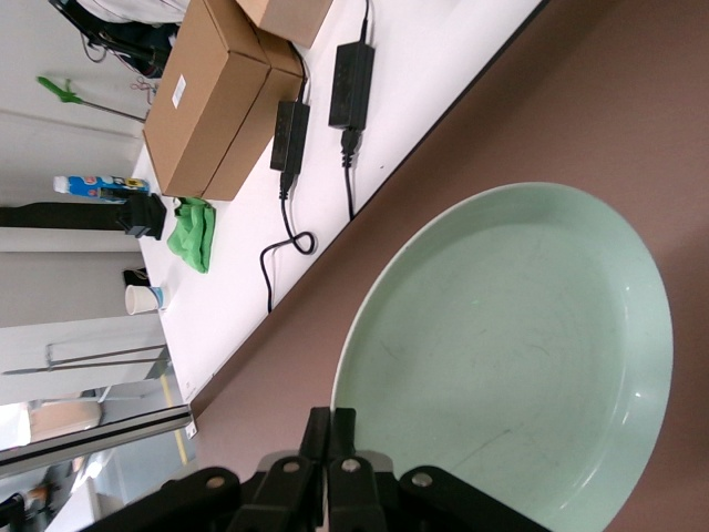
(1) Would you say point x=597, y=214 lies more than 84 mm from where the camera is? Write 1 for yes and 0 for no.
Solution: 1
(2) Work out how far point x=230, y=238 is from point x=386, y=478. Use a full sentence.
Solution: From point x=230, y=238 to point x=386, y=478 it is 765 mm.
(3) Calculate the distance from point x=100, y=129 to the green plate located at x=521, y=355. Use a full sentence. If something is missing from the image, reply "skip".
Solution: Point x=100, y=129 and the green plate located at x=521, y=355 are 1962 mm apart.
